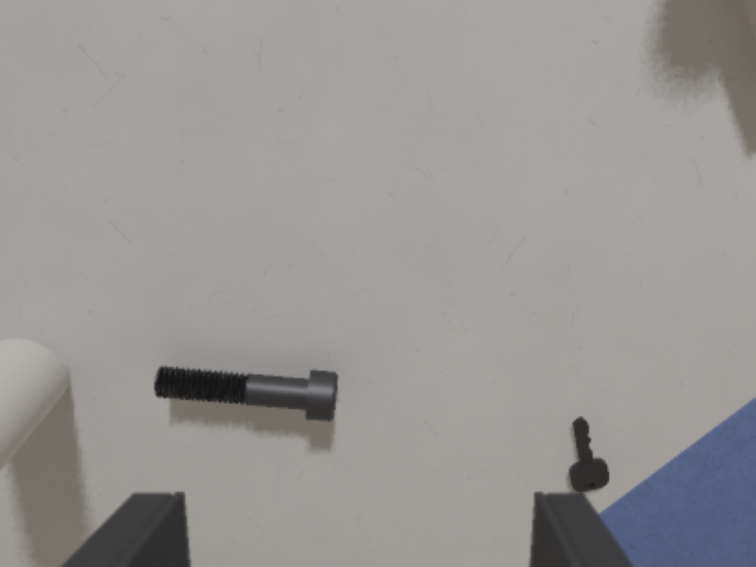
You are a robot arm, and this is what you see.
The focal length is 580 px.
Q: Relative to my gripper, is the key located at <586, 465> on the left or the right?
A: Right
Q: How far forward must the end effector still travel before its fingertips draw even with the key located at <586, 465>?
A: 19.9 cm
Q: is the bolt located at <252, 389> left of the jaws
A: Yes
Q: In tool terms, how much left/right and up/down until the tool tip points at the surface at <692, 46>?
A: Right: 12.1 cm, up: 12.7 cm
Q: if the hand moves 30 cm straight ahead, does it still fall short of the bolt located at <252, 389>
A: No
